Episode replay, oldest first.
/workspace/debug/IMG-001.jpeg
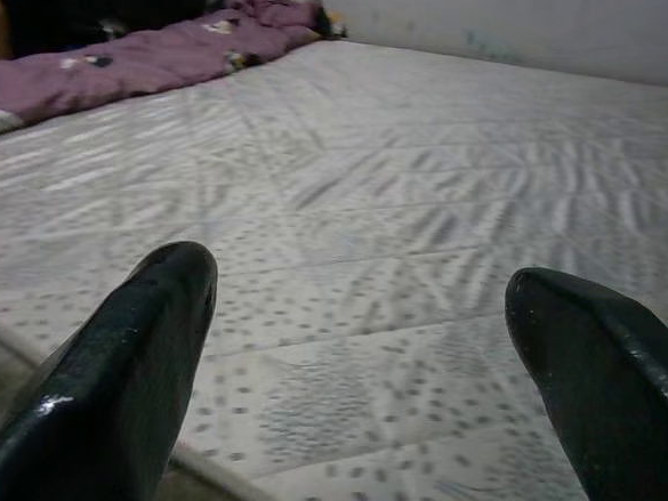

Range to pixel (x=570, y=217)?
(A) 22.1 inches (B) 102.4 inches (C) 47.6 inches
A

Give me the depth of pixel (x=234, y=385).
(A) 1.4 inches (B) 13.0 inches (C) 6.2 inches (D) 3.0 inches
B

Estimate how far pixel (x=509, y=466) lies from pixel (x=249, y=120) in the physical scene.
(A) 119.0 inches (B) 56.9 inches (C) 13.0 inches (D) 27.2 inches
D

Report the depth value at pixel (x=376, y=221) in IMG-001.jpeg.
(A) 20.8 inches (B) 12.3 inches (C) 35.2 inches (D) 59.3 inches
A

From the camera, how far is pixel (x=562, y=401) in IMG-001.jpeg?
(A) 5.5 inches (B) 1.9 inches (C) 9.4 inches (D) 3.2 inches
D

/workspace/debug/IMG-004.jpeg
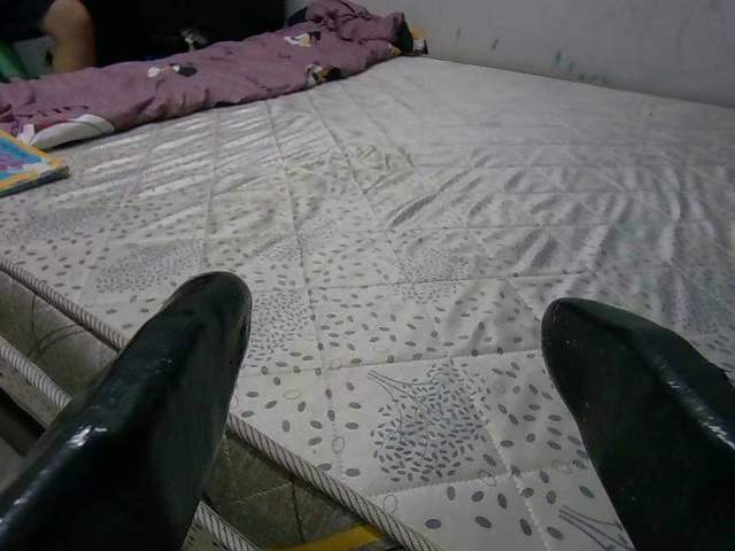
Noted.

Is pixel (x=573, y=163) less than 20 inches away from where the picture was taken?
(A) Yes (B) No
B

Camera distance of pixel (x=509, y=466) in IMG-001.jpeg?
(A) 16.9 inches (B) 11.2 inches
B

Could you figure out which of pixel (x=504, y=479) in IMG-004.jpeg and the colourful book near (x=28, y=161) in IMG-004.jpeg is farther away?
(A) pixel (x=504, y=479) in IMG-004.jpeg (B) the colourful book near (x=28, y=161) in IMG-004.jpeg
B

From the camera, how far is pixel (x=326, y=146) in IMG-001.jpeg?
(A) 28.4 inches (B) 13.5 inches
A

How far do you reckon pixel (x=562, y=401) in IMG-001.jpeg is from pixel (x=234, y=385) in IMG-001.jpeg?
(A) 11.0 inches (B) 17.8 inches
A

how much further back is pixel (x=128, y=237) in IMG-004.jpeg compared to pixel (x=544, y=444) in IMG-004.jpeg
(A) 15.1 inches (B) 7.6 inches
B

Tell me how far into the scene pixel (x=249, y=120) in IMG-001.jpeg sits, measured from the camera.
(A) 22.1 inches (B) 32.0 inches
B

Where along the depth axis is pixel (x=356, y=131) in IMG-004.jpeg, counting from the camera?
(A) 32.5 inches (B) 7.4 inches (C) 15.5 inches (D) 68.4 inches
A

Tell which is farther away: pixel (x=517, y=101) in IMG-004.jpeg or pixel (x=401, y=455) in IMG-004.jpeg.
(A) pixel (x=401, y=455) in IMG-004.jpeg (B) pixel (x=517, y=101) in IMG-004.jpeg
B

